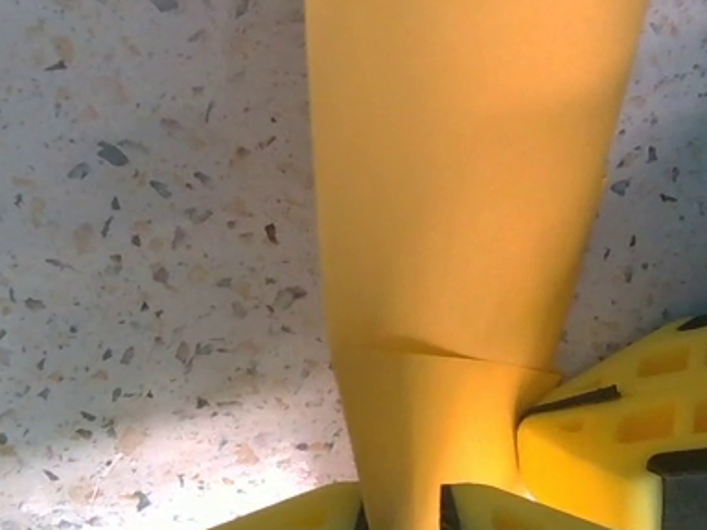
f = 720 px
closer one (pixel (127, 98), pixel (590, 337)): pixel (127, 98)
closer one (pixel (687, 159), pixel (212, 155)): pixel (212, 155)
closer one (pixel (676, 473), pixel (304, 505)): pixel (304, 505)
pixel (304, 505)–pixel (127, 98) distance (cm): 7.4
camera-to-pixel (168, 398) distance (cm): 12.9
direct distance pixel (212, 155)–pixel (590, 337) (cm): 8.5
